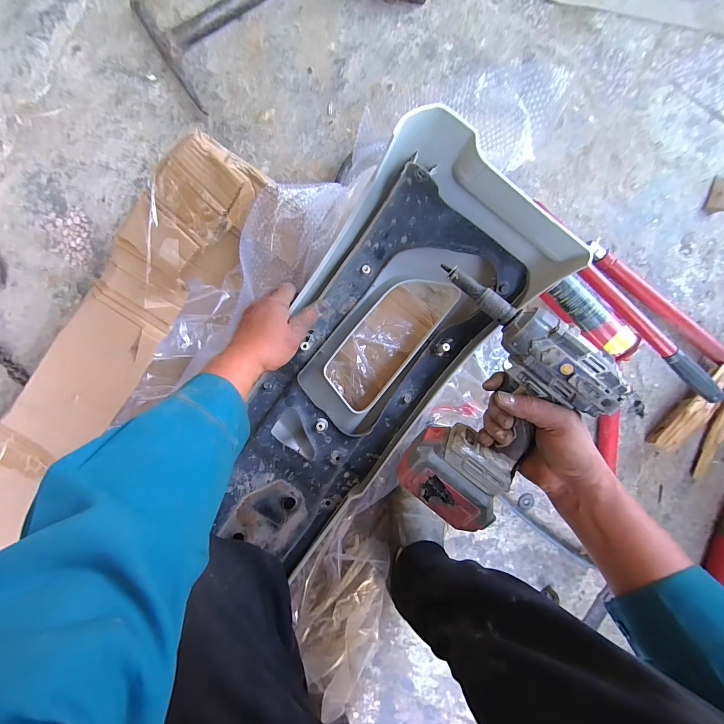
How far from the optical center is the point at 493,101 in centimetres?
39.2

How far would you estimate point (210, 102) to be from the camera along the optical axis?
0.541 metres

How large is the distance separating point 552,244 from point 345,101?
0.422 meters

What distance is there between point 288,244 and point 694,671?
607 mm

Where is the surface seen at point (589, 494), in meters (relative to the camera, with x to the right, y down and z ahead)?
(0.228, 0.133, 0.334)

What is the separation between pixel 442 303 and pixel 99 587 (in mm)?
539

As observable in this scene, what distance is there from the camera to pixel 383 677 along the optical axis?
59.9cm

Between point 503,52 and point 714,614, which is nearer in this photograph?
point 714,614

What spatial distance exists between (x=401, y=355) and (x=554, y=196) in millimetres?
407

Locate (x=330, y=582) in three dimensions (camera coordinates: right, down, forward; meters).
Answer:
(-0.054, 0.381, 0.573)

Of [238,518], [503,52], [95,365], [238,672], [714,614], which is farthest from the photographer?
[503,52]

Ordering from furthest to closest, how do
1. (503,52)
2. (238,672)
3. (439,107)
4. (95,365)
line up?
(503,52)
(95,365)
(439,107)
(238,672)

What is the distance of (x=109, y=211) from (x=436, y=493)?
65.3 cm

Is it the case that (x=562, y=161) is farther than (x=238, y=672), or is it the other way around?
(x=562, y=161)

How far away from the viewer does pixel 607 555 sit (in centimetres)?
32.3

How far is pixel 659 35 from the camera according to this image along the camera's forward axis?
0.618 m

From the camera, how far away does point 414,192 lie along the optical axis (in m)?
0.432

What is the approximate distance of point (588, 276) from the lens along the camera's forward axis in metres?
0.483

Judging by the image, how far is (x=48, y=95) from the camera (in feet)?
1.692

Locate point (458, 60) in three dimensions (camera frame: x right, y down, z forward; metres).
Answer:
(0.168, -0.526, 0.580)

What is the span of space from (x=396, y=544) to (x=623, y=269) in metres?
0.613

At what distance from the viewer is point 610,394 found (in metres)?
0.314

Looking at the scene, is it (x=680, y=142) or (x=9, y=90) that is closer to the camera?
(x=9, y=90)
